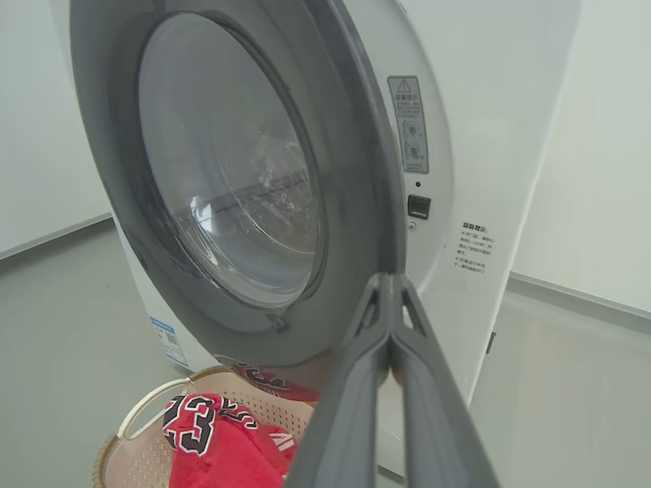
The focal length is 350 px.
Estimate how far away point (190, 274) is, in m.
0.434
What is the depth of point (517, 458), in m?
0.561
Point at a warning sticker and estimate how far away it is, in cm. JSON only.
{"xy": [403, 85], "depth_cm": 26.0}
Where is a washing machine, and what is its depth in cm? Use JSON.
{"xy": [319, 128], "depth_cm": 20.1}
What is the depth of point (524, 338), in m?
0.803
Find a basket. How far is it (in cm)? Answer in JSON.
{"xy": [132, 469], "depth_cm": 41.7}
